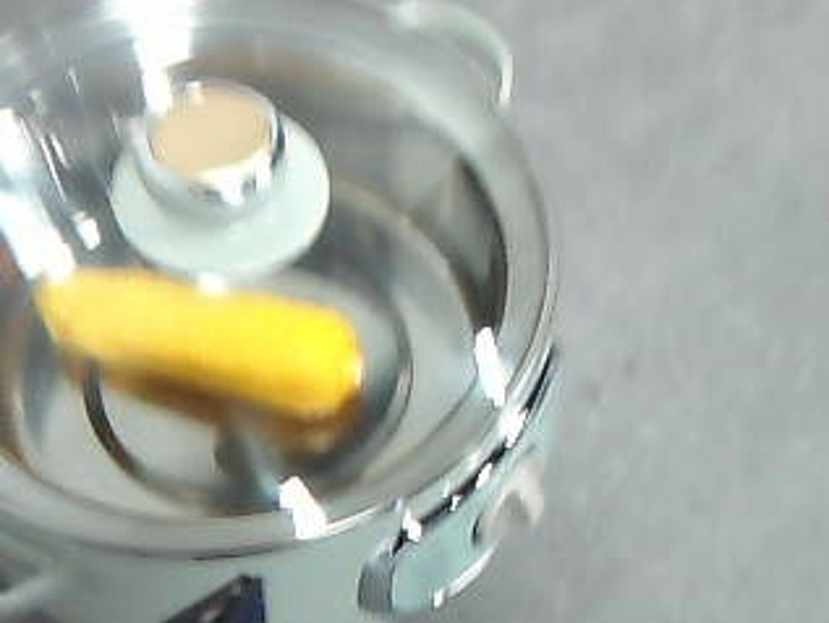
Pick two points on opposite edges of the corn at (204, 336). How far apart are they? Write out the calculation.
Real size ≈ 13.3 cm
Edge pixels: (35, 294), (360, 375)
Size in pixels = √((360 − 35)² + (375 − 294)²) = 335 px
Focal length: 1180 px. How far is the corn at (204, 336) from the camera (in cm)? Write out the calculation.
Depth = focal length × real size / size in pixels = 1180 × 13.3 / 335 = 46.8 cm
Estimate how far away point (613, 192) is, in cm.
63.7
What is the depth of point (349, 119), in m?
0.50
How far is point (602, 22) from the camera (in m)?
0.69
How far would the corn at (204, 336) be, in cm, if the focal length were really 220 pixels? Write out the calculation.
Depth = focal length × real size / size in pixels = 220 × 13.3 / 335 = 8.7 cm
